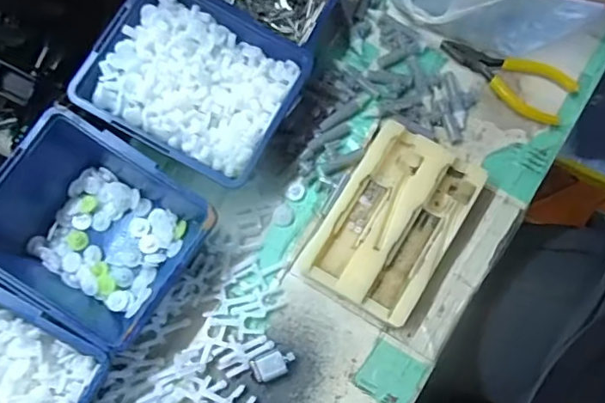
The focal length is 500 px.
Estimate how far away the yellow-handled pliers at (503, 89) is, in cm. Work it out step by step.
Edge pixels: (441, 42), (577, 91)
Real span across the line of sight ≈ 12.1 cm
Span in pixels = √((577 - 441)² + (91 - 42)²) = 145 px
Distance from the camera = focal length × real span / span in pixels = 500 × 12.1 / 145 = 41.7 cm
